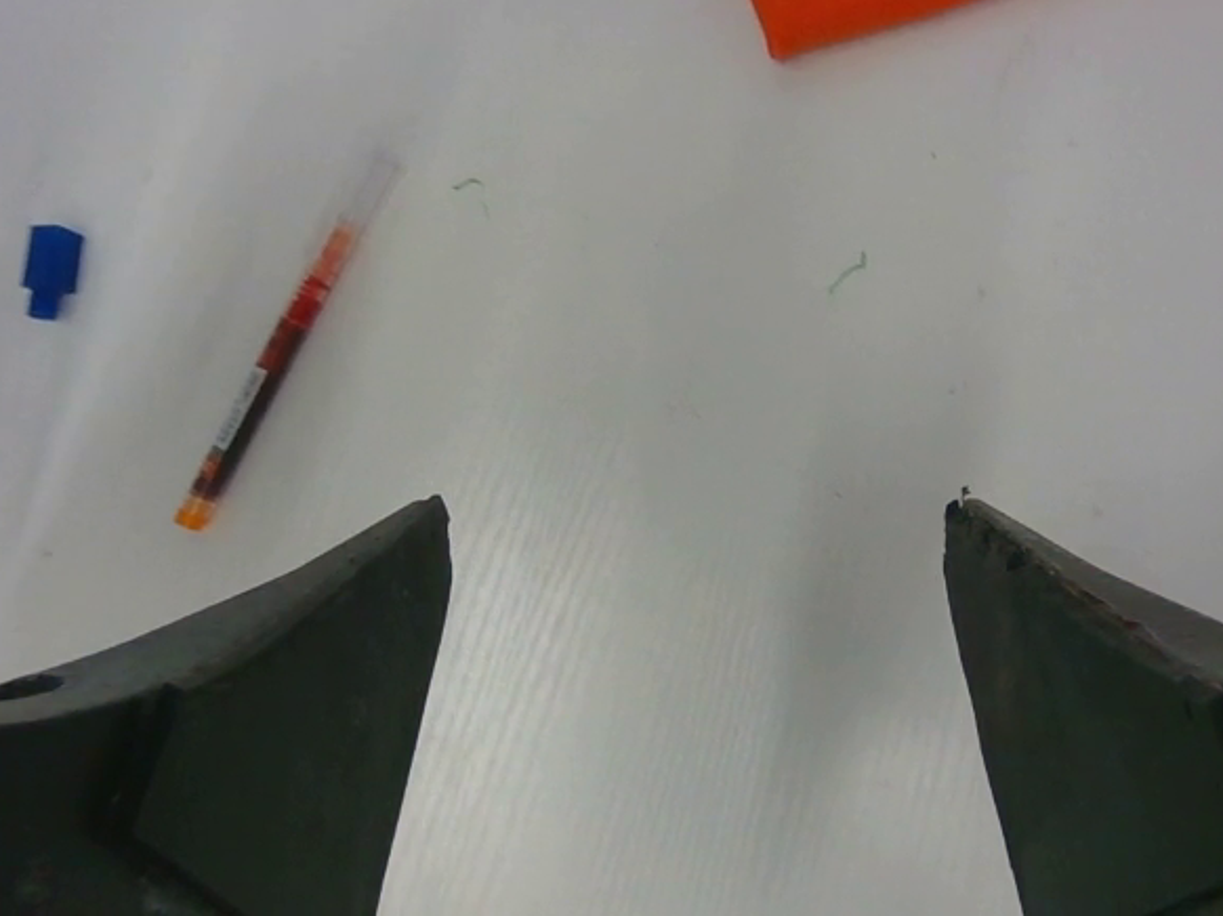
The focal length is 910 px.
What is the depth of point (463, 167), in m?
0.317
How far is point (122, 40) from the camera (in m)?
0.344
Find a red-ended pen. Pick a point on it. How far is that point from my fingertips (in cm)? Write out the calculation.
Where the fingertips would meet: at (693, 517), depth ~ 15.0 cm
Red-ended pen: at (265, 375), depth ~ 30.4 cm
Ahead = object depth - fingertip depth = 30.4 - 15.0 = 15.4 cm
Right of the fingertips ~ -14.5 cm
Down from the fingertips ~ -3.0 cm
Straight-line distance = sqrt(ahead**2 + right**2 + down**2) = sqrt(15.4**2 + (-14.5)**2 + (-3.0)**2) = 21.4 cm
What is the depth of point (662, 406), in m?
0.292
